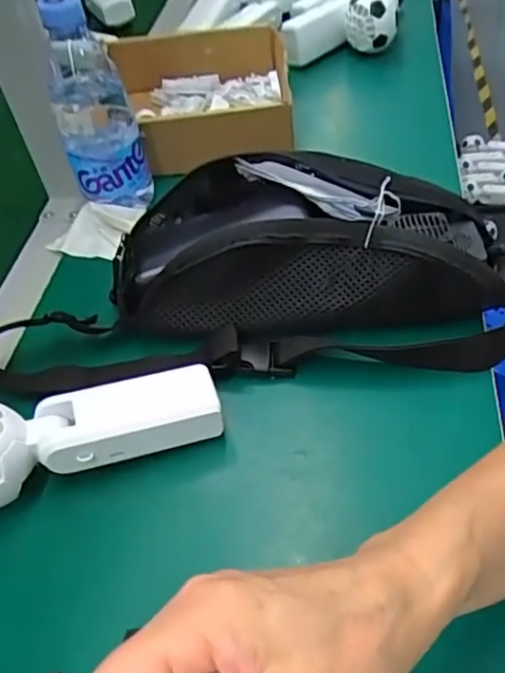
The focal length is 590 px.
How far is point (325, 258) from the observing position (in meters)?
0.414

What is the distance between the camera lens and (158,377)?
1.248 ft

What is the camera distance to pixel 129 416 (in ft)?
1.175

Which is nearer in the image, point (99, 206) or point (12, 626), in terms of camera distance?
point (12, 626)

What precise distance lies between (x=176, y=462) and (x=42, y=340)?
16.0cm

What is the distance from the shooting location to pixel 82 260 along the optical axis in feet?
1.775

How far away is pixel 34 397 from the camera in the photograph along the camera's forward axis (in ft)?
1.368

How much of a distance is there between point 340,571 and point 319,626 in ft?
0.079

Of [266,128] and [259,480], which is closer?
[259,480]

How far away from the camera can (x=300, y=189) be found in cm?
42.2

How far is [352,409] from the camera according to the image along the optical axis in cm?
38.4

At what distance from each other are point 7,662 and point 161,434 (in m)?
0.144

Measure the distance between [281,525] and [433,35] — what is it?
2.529 ft

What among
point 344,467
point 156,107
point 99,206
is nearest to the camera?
point 344,467

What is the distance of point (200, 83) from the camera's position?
0.736 meters

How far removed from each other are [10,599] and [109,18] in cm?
89.4

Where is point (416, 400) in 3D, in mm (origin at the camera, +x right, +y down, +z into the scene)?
(109, 43, 383)

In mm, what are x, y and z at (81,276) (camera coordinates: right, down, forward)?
(-145, -47, 538)

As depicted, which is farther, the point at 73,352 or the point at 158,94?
the point at 158,94

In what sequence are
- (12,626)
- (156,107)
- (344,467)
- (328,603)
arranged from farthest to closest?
1. (156,107)
2. (344,467)
3. (12,626)
4. (328,603)

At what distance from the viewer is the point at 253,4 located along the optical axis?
2.871 ft

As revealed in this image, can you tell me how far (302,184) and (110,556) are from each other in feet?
0.893

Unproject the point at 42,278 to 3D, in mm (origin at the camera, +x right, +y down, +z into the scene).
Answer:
(-178, -45, 541)
